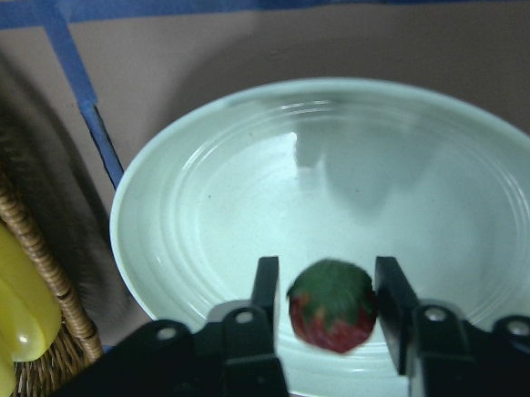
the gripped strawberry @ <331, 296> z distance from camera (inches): 5.3
